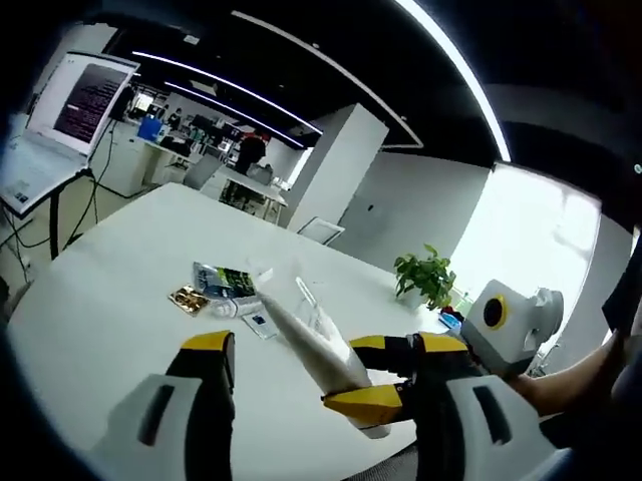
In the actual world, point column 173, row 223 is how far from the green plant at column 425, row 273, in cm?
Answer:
It comes to 110 cm.
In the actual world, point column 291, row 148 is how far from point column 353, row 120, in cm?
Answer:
It comes to 357 cm.
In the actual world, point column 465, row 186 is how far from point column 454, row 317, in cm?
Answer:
It comes to 212 cm.
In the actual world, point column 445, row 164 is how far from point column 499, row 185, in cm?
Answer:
It comes to 99 cm.
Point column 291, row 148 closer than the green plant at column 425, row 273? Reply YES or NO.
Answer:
NO.
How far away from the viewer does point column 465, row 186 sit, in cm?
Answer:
Roughly 243 cm.
